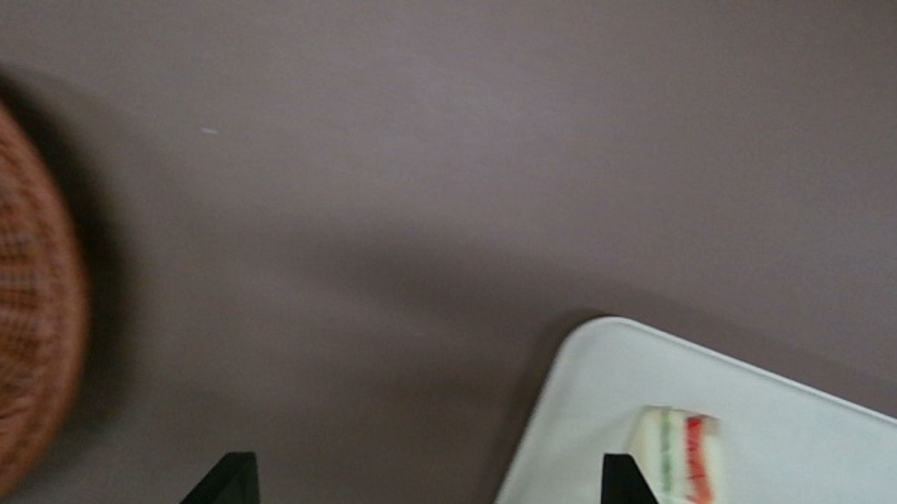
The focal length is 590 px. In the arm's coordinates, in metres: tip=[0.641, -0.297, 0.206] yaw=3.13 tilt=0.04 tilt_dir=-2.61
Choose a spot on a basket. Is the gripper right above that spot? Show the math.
Basket: at (32, 344)
Spot straight below the gripper: (444, 311)
Error right in the image ≈ -0.240 m
Error up in the image ≈ -0.013 m
Image right, in the arm's axes = (cos(yaw), sin(yaw)) = (cos(3.13), sin(3.13)) = (-1.000, 0.012)
Image up, in the arm's axes = (-sin(yaw), cos(yaw)) = (-0.012, -1.000)
Move = error right × image right + error up × image up = -0.240 × (-1.000, 0.012) + (-0.013) × (-0.012, -1.000) = (0.240, 0.010) m
Target = tip + move = (0.641, -0.297) + (0.240, 0.010) = (0.881, -0.287) m
Distance to move = √(0.240² + 0.010²) = 0.240 m
Lined up (within 0.02 m)? 0.240 ≥ 0.02, so no
